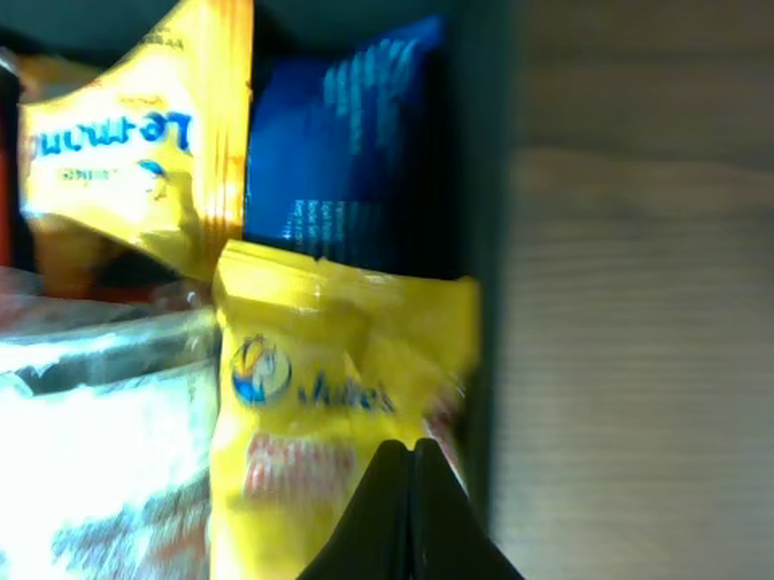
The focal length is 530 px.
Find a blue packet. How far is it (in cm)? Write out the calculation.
Pixel: (339, 136)
Edge pixels: (339, 261), (348, 55)
Apparent size = sqrt((348 - 339)**2 + (261 - 55)**2) = 206 px
Real size ~ 4.6 cm
Distance from the camera = focal length * real size / apparent size = 530 * 4.6 / 206 = 11.8 cm
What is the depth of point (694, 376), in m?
0.170
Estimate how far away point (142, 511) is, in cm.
10.0
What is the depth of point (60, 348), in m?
0.091
